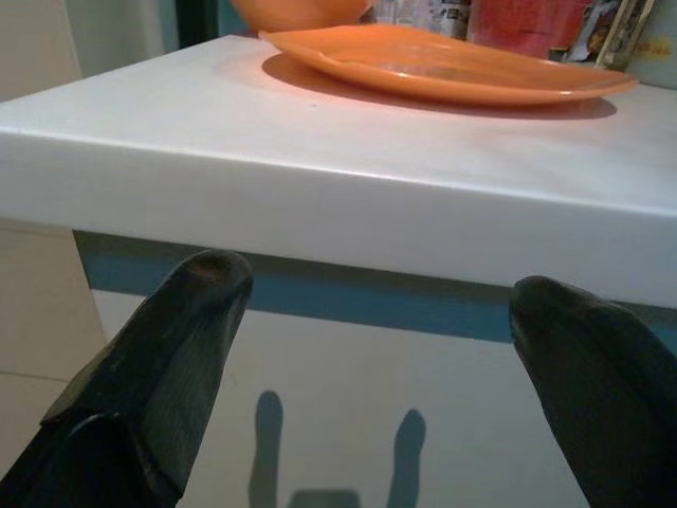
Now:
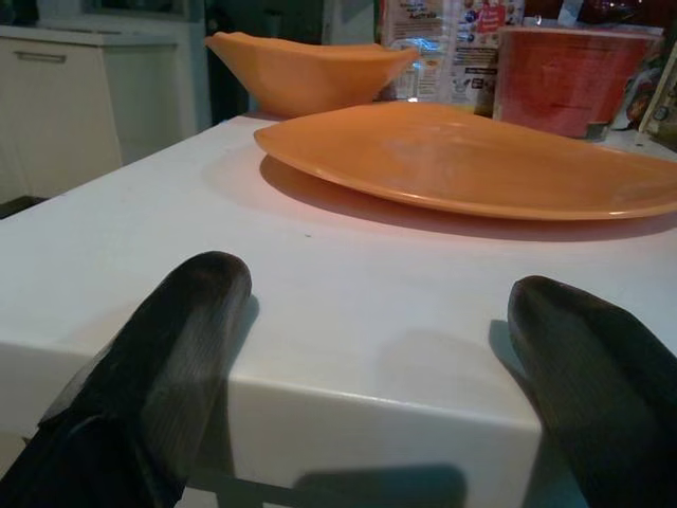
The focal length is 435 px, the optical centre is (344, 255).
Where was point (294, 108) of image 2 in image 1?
[282, 27]
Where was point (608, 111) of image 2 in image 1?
[567, 38]
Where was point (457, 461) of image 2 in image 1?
[435, 217]
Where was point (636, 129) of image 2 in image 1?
[594, 61]
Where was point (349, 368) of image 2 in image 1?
[360, 162]
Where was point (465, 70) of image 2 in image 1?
[442, 1]
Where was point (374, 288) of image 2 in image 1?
[372, 131]
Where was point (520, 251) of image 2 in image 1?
[484, 120]
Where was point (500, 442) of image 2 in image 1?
[465, 199]
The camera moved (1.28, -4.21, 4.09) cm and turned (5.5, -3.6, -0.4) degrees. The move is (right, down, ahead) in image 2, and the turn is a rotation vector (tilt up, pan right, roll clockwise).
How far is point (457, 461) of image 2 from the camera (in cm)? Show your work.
Same point in image 1: (435, 217)
Lens distortion: small
Without the rotation = (435, 217) rotated by (-5.5, 3.6, 0.4) degrees = (464, 259)
Disparity in y = 259 - 461 = -202 px
Pixels from centre = 259 - 255 = 4 px
Depth = (focal length * move down - pixels from centre * move ahead) / disparity = (435 * (-4.21) - 4 * 4.09) / (-202) = (-1831.35 - 16.36) / (-202) = -1847.71 / (-202) = 9.1 cm
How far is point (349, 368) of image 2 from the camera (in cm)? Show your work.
Same point in image 1: (360, 162)
Lens distortion: small
Without the rotation = (360, 162) rotated by (-5.5, 3.6, 0.4) degrees = (388, 205)
Disparity in y = 205 - 368 = -163 px
Pixels from centre = 205 - 255 = -50 px
Depth = (focal length * move down - pixels from centre * move ahead) / disparity = (435 * (-4.21) - (-50) * 4.09) / (-163) = (-1831.35 - (-204.5)) / (-163) = -1626.85 / (-163) = 10.0 cm
